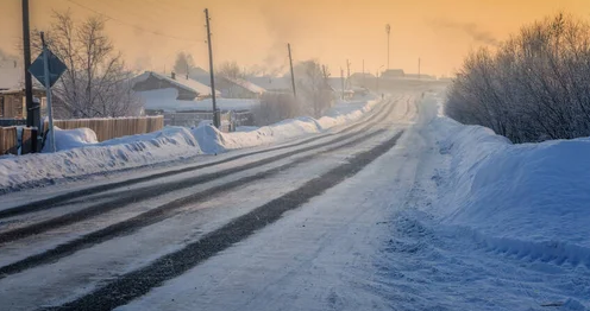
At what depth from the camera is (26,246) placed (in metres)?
5.72

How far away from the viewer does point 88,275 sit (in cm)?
468

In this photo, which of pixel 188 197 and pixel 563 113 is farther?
pixel 563 113

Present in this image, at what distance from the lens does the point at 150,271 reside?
483cm

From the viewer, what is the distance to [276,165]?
554 inches

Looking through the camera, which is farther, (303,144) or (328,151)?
(303,144)

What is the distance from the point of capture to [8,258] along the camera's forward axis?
5243mm

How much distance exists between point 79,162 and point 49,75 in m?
2.35

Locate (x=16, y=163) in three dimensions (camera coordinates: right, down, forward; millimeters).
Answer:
(-5920, 163, 10733)

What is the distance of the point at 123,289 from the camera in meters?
4.33

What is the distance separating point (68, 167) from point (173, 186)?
3.22 meters

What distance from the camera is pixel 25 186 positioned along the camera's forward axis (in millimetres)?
10020

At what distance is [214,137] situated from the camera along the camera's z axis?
19743 mm

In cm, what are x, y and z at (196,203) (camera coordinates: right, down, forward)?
(-165, 81, 839)

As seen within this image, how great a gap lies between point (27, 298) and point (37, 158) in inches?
322

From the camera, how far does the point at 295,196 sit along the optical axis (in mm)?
9186

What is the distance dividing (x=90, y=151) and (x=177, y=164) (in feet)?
7.83

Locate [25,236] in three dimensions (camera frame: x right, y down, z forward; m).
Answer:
(-3.28, 0.99, 6.15)

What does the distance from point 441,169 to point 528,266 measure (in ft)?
28.1

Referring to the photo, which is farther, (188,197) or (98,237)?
(188,197)

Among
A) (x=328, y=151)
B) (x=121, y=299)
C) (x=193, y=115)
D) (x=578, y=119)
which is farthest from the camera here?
(x=193, y=115)

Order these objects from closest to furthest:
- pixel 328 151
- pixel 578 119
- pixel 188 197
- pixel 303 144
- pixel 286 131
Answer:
pixel 188 197
pixel 578 119
pixel 328 151
pixel 303 144
pixel 286 131

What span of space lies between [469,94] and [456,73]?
5181 mm
